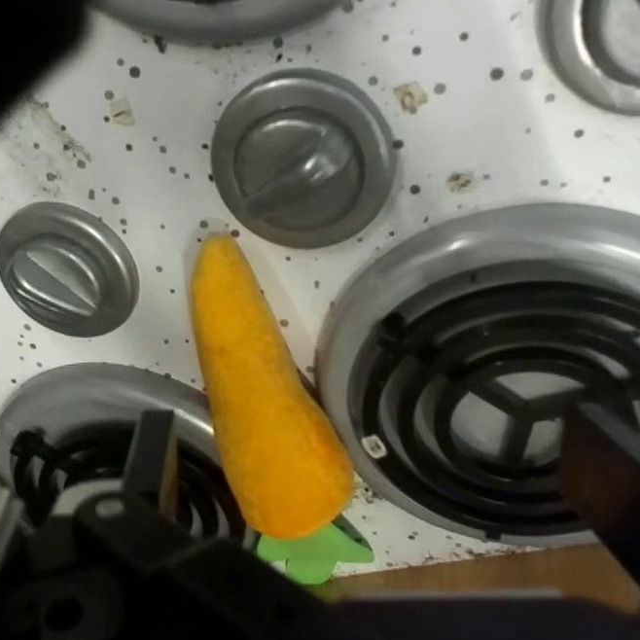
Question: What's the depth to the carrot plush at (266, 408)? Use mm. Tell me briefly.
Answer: The carrot plush at (266, 408) lies at roughly 235 mm from the camera.

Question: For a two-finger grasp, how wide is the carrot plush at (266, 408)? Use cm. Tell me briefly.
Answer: A gripper closing on the carrot plush at (266, 408) needs an opening of about 3.3 cm.

